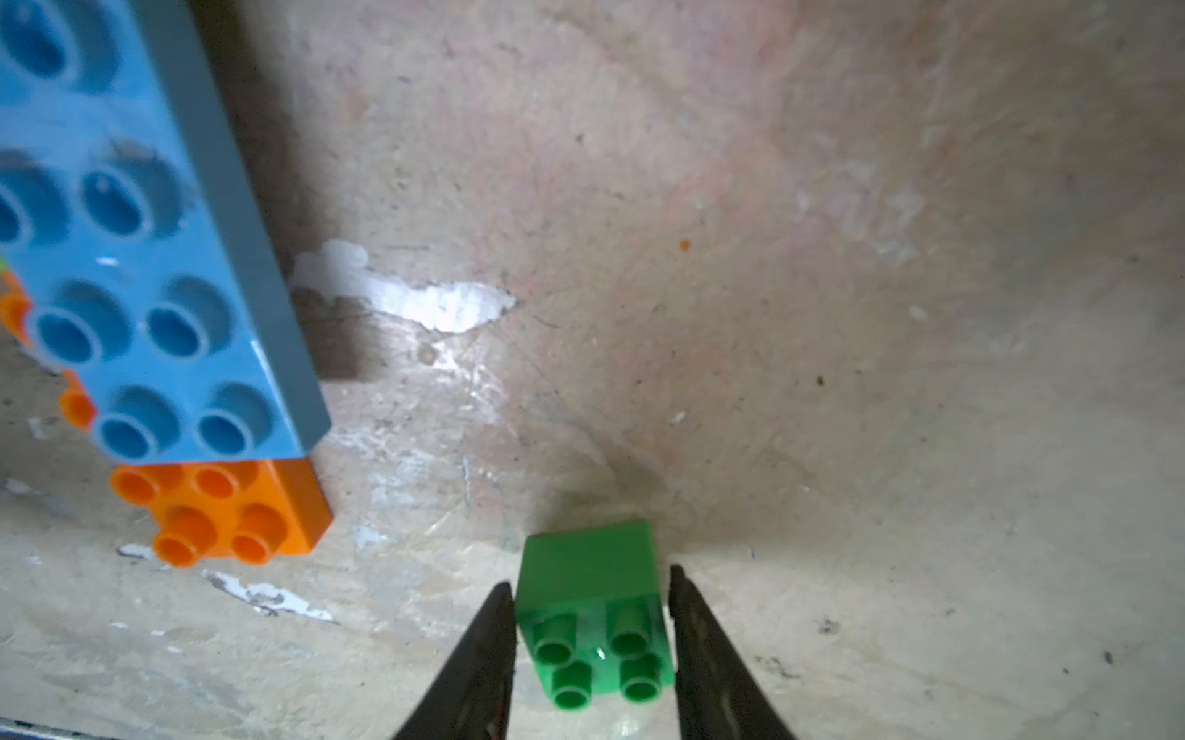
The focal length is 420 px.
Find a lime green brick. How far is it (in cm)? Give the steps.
Position in the image: (586, 599)
Endpoints: (520, 629), (662, 607)
Size in the image = √((662 - 520)² + (629 - 607)²) = 144 px
Real size ≈ 3.1 cm
Depth = focal length × real size / size in the image = 420 × 3.1 / 144 = 9.0 cm
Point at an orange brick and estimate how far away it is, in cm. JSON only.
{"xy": [249, 512], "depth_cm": 9.0}
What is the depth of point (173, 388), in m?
0.068
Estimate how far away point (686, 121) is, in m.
0.068
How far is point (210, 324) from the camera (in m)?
0.060
